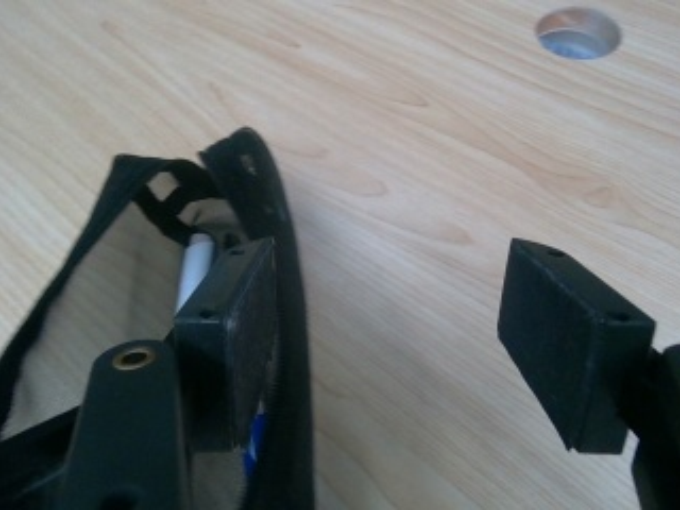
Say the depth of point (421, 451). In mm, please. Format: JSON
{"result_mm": 180}
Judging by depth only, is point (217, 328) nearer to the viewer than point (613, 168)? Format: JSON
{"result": true}
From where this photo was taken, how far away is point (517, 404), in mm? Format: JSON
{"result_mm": 184}
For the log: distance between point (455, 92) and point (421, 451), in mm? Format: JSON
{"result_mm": 196}
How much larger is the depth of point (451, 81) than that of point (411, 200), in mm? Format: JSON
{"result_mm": 37}
